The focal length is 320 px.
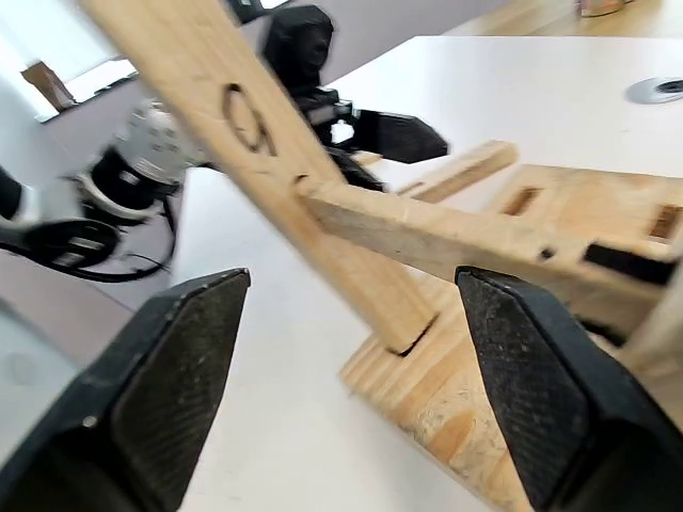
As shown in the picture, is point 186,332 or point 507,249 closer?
point 186,332

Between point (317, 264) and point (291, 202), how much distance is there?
0.034m

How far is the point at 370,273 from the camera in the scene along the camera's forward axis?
0.184 metres

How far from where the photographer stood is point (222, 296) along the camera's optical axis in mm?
84

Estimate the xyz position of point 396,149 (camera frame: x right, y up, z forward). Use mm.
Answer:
(33, 78, 216)

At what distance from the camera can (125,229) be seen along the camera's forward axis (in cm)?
32.6

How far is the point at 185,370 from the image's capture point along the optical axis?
6.6 cm

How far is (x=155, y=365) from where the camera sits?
5.7 centimetres

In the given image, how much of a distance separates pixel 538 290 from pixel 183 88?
140 mm

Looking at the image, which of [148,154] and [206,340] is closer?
[206,340]

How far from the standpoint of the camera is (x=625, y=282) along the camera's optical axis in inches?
2.93

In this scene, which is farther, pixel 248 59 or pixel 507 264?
pixel 248 59

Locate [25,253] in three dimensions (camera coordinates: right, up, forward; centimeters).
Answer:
(-29.2, 1.3, 29.0)

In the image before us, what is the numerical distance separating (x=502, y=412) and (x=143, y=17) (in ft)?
0.558

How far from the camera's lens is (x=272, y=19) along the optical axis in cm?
20.3

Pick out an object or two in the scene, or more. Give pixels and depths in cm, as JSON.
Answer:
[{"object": "crossbar", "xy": [448, 229], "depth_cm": 10.2}]

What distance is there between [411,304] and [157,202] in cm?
27.0

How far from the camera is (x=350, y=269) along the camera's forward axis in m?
0.176
